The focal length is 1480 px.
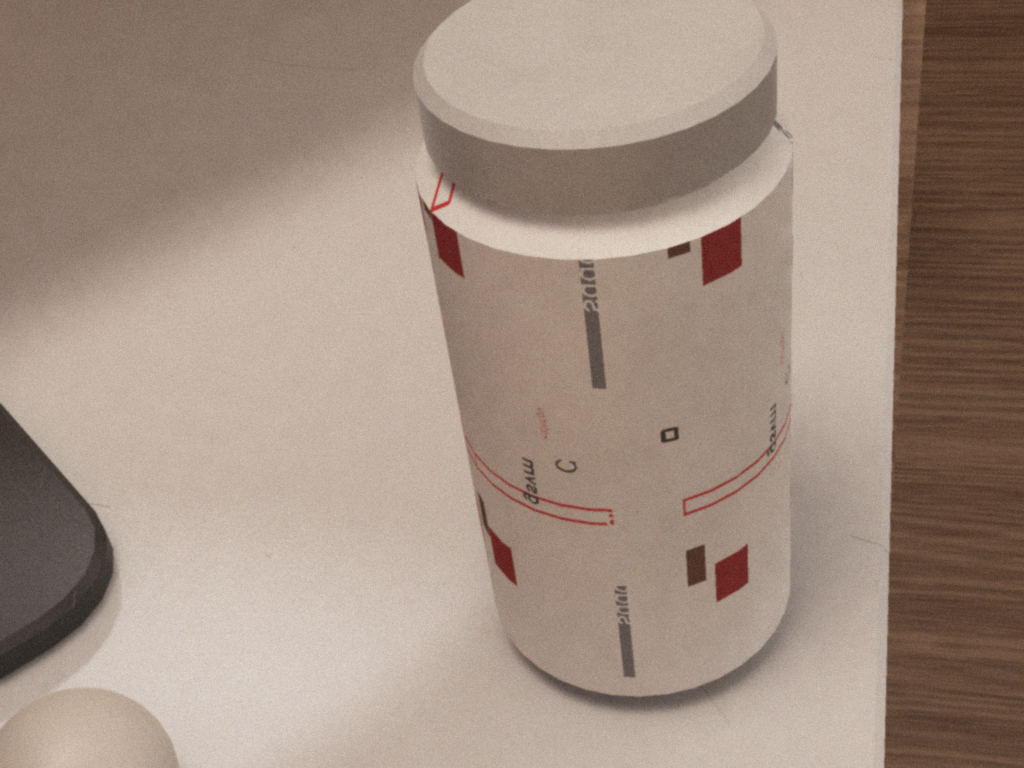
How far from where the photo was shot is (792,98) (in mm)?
472

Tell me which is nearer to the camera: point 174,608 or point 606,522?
point 606,522

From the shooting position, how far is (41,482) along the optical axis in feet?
1.178

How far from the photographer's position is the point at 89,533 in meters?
0.344

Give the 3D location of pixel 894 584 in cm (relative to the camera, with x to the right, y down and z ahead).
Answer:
(34.7, 18.2, 134.4)

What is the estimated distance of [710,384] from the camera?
0.809 ft

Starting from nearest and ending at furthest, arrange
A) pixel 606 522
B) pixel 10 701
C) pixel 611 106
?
pixel 611 106
pixel 606 522
pixel 10 701

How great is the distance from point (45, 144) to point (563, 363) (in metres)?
0.323

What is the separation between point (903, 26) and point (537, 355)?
1.344ft

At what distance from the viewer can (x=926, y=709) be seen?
1238 mm

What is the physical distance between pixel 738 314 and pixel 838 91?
9.97 inches

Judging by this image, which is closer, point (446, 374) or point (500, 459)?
point (500, 459)

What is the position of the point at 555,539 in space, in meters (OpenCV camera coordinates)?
(0.008, 0.028, 0.271)

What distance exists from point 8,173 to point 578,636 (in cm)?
29.9

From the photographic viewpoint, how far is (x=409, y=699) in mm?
309

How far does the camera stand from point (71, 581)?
333mm

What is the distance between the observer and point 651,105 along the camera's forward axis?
219 mm

